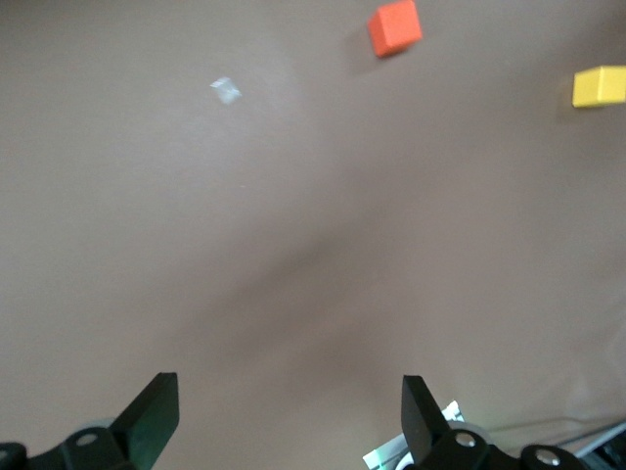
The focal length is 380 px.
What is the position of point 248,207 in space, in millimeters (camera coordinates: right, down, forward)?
(-98, -47, 552)

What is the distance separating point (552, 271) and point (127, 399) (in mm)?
742

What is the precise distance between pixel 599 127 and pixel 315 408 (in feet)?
2.216

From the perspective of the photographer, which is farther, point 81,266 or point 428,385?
point 428,385

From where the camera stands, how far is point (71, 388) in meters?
0.555

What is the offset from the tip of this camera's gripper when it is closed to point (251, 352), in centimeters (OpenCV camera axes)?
(-9.1, 11.7, 43.3)

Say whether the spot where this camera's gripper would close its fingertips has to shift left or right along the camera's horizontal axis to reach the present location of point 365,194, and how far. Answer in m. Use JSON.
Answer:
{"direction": "right", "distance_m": 0.086}

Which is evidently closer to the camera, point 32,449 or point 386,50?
point 386,50

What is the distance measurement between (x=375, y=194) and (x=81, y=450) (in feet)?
1.721

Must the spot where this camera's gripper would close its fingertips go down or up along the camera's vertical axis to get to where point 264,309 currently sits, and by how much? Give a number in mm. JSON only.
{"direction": "down", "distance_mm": 47}

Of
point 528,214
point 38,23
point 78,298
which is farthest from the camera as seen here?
point 528,214

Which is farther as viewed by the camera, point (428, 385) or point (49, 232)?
point (428, 385)

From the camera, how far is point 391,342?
0.640 meters

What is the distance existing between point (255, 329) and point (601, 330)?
0.656 metres

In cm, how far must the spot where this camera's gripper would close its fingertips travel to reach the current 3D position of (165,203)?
43.2

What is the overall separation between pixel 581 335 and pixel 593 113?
0.405 m

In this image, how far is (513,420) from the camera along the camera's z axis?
2.374 feet

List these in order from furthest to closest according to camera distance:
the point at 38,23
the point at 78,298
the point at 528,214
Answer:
the point at 528,214 > the point at 78,298 > the point at 38,23

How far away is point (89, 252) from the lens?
52.3 centimetres

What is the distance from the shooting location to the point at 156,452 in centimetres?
12.8

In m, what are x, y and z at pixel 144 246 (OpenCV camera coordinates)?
(-0.244, 0.010, 0.536)

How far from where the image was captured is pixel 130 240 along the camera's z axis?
53.1cm

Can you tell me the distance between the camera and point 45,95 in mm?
478

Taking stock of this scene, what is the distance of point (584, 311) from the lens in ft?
2.316

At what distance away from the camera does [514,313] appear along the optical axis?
67.6cm

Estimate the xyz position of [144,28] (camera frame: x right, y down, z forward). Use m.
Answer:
(-0.221, -0.271, 0.484)

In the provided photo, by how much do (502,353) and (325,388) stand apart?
33.2cm
